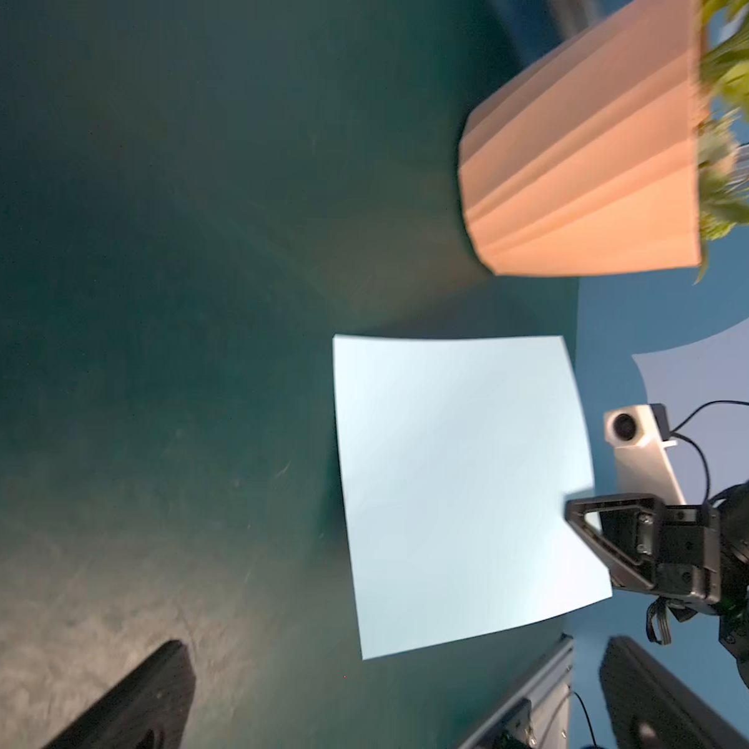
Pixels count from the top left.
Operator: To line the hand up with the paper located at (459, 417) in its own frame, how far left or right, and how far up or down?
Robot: right 4.2 centimetres and down 6.2 centimetres
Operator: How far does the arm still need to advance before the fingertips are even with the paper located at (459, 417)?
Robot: around 20.0 centimetres
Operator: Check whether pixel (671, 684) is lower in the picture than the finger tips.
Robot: yes
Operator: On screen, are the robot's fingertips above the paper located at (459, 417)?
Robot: no
